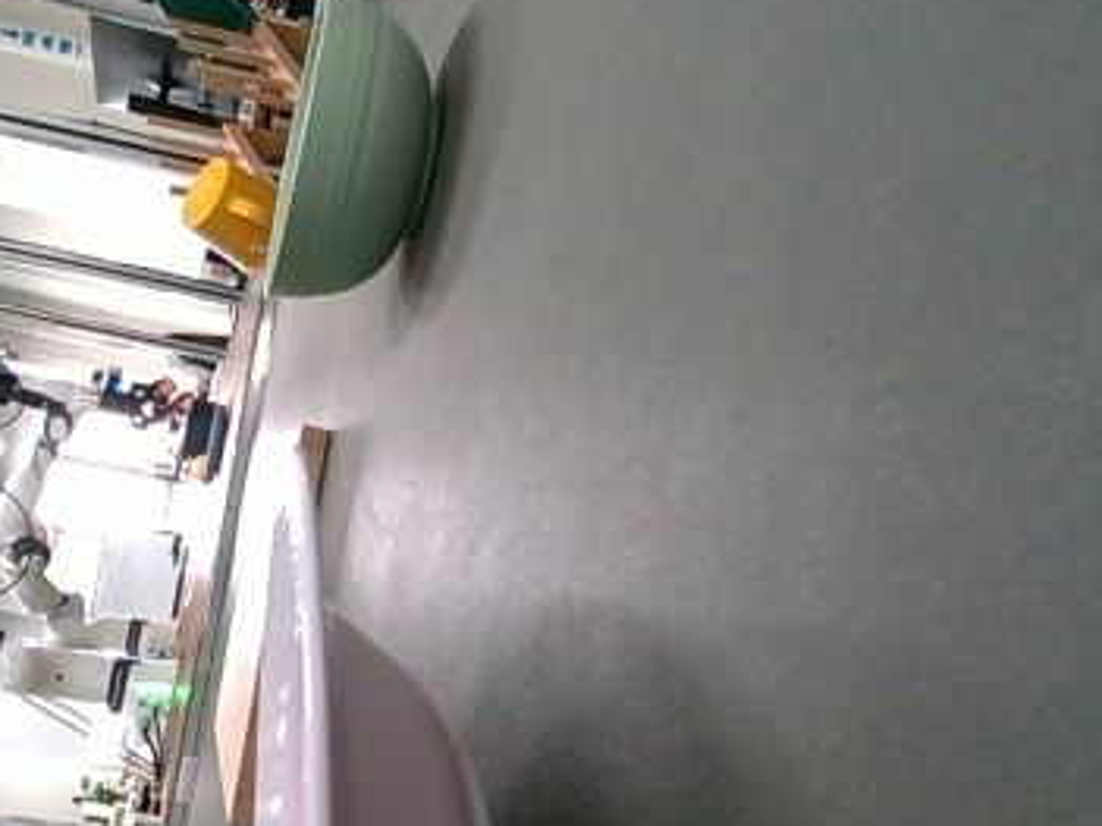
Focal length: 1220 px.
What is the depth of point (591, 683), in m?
0.221
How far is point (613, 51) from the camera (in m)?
0.279
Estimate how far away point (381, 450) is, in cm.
49.7
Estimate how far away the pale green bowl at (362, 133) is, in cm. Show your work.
Physical size ≈ 11.1 cm
Edges: (333, 290), (387, 16)
Size in the image = sqrt((387 - 333)^2 + (290 - 16)^2) = 279 px
Depth = focal length * physical size / size in the image = 1220 * 11.1 / 279 = 48.5 cm
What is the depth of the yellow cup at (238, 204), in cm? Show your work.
Physical size ≈ 6.2 cm
Edges: (216, 246), (253, 177)
Size in the image = sqrt((253 - 216)^2 + (246 - 177)^2) = 78 px
Depth = focal length * physical size / size in the image = 1220 * 6.2 / 78 = 97.0 cm
